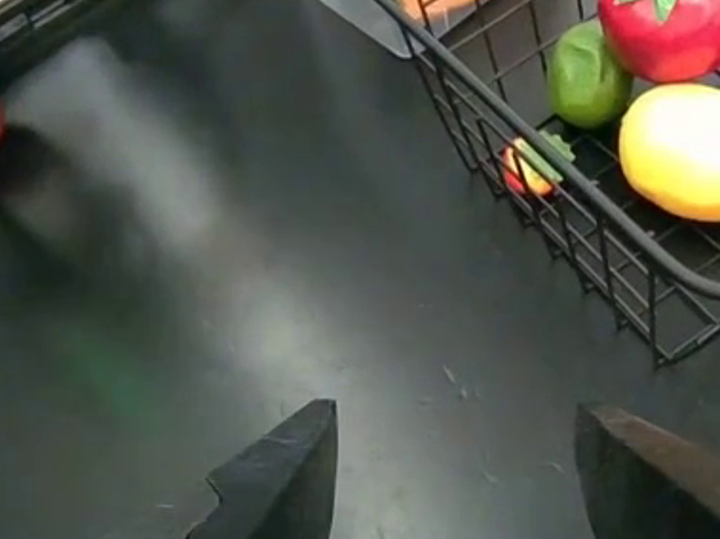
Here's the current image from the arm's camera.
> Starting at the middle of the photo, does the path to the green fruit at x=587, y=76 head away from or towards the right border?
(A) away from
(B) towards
(B)
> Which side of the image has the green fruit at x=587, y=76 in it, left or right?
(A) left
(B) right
(B)
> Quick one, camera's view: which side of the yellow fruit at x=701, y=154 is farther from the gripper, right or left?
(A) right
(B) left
(A)
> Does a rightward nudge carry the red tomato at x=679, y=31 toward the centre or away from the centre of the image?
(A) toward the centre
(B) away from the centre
(B)
